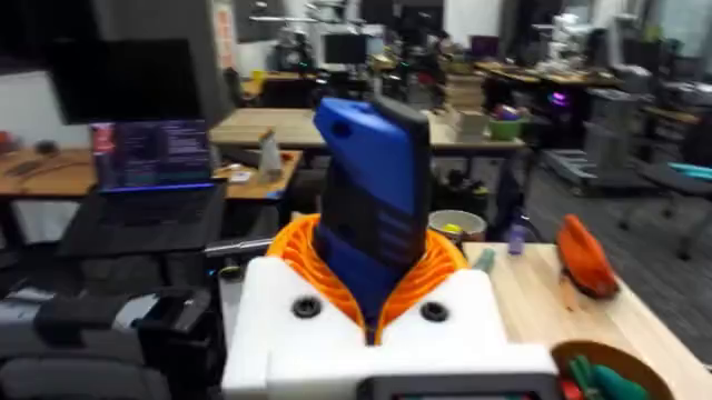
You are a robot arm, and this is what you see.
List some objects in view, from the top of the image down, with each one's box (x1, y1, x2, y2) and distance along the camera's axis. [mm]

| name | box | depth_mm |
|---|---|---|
| black monitor | [584, 29, 610, 68] | 4263 |
| black monitor | [324, 33, 368, 64] | 4437 |
| black monitor | [471, 36, 500, 60] | 5872 |
| black monitor | [622, 38, 662, 73] | 3754 |
| black monitor | [47, 39, 202, 123] | 1649 |
| green box | [488, 119, 526, 141] | 2142 |
| black laptop | [59, 120, 225, 257] | 1108 |
| white bucket | [428, 210, 487, 241] | 1056 |
| purple bottle | [508, 211, 528, 256] | 940 |
| orange pouch | [557, 214, 617, 298] | 833 |
| brown bowl | [552, 340, 674, 400] | 539 |

